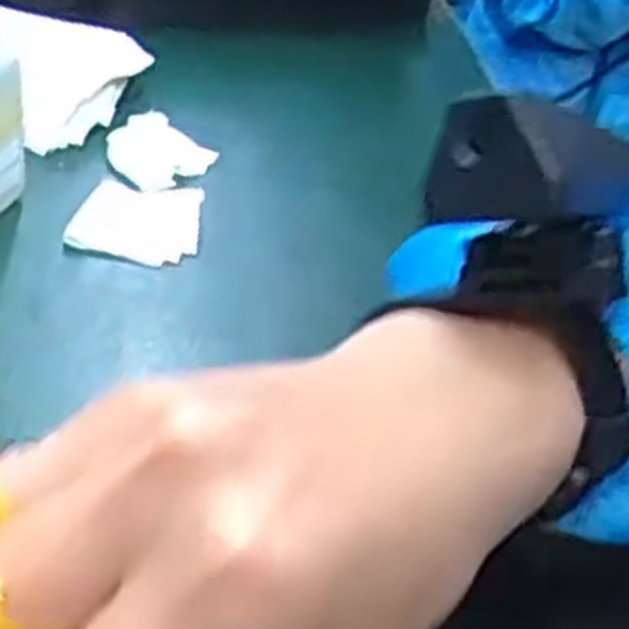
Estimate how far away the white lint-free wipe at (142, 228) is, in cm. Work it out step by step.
Edge pixels: (67, 223), (200, 238)
True span ≈ 6.3 cm
Span in pixels = √((200 − 67)² + (238 − 223)²) = 134 px
Focal length ≈ 1200 px
Distance = focal length × true span ÷ span in pixels = 1200 × 6.3 ÷ 134 = 56.4 cm
